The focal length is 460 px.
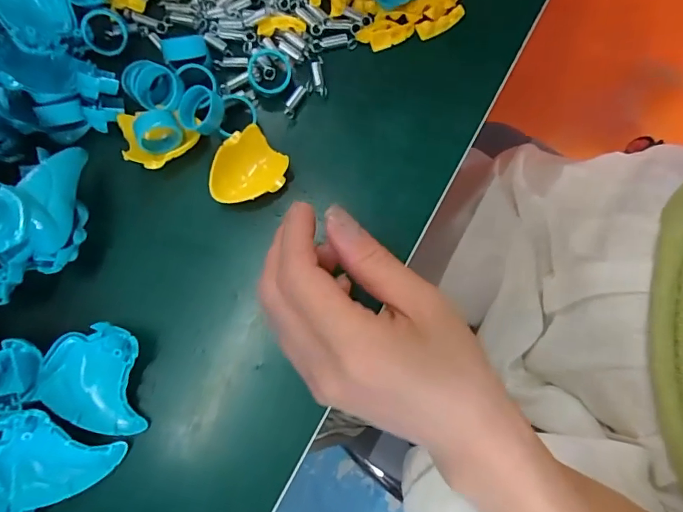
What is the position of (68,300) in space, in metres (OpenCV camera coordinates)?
(-0.156, 0.025, 0.265)

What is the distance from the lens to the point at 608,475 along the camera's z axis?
314mm

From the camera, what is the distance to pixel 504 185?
401mm

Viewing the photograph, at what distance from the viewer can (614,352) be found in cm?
34.5

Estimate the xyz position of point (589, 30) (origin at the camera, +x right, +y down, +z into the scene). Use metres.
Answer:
(0.318, -0.289, 0.593)

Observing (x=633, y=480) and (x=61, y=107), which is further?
(x=633, y=480)

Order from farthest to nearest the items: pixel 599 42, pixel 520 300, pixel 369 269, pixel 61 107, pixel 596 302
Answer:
pixel 599 42 > pixel 520 300 > pixel 596 302 > pixel 61 107 > pixel 369 269

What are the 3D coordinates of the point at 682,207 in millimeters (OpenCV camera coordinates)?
(249, -35, 340)

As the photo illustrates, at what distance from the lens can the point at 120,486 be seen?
0.811ft

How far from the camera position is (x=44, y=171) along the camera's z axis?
231 millimetres

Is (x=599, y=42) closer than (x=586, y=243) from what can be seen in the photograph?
No

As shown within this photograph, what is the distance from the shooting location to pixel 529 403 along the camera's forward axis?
15.20 inches

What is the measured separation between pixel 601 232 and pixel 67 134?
38.5 centimetres

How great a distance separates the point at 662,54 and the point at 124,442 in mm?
658

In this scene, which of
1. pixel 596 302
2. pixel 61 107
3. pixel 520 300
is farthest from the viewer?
pixel 520 300

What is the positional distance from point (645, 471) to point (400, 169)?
0.843 feet

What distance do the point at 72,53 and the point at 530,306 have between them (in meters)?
0.393

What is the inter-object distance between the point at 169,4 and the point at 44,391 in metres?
0.238

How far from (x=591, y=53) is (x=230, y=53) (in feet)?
1.782

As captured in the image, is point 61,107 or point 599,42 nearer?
point 61,107

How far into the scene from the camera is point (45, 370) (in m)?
0.240

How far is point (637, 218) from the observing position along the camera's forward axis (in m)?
0.361

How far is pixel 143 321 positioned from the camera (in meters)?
0.263
